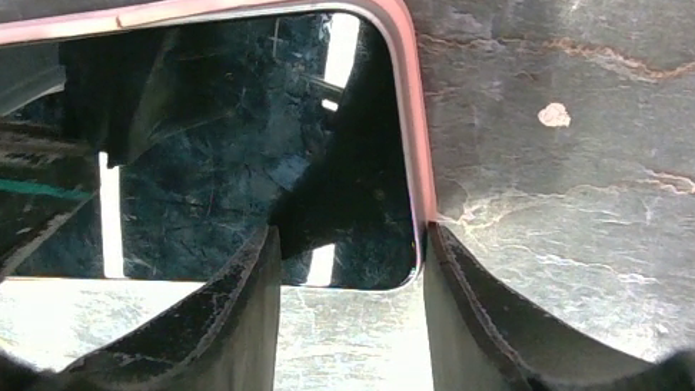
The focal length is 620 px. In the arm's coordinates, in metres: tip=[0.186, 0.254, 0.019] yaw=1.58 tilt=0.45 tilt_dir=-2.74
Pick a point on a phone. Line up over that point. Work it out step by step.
Phone: at (239, 93)
Where the gripper would land: (353, 237)
Offset right in the image: about -0.027 m
Offset up in the image: about 0.033 m
Image right, in the arm's axes = (cos(yaw), sin(yaw)) = (cos(1.58), sin(1.58)) = (-0.009, 1.000)
Image up, in the arm's axes = (-sin(yaw), cos(yaw)) = (-1.000, -0.009)
Move = offset right * image right + offset up * image up = -0.027 * (-0.009, 1.000) + 0.033 * (-1.000, -0.009) = (-0.033, -0.027) m
Goal = tip + move = (0.186, 0.254) + (-0.033, -0.027) = (0.153, 0.227) m
Length of the move = sqrt((-0.033)^2 + (-0.027)^2) = 0.043 m
Lined up already (within 0.02 m)? 0.043 >= 0.02, so no
